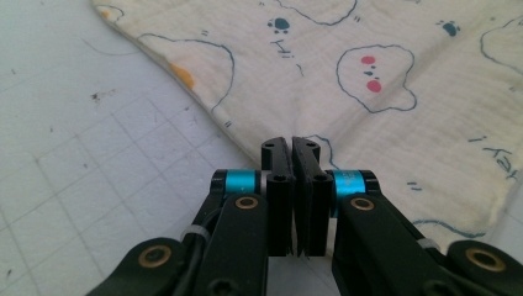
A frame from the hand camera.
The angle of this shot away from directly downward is 32 deg.
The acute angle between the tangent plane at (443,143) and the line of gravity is 79 deg.
